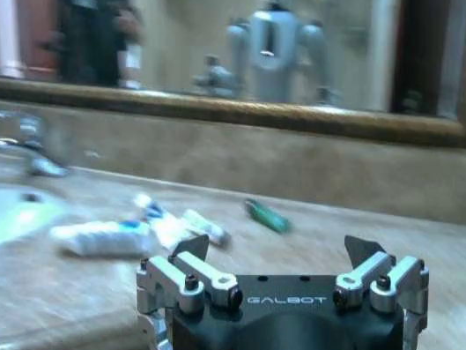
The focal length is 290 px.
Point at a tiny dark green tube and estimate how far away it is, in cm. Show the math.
Location: (258, 211)
Edge pixels: (244, 204), (289, 229)
Size in the image = √((289 − 244)² + (229 − 204)²) = 51 px
Real size ≈ 10.8 cm
Distance from the camera = focal length × real size ÷ size in the image = 290 × 10.8 ÷ 51 = 61.4 cm
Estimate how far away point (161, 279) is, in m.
0.13
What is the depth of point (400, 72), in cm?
166.6
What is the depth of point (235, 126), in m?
0.71
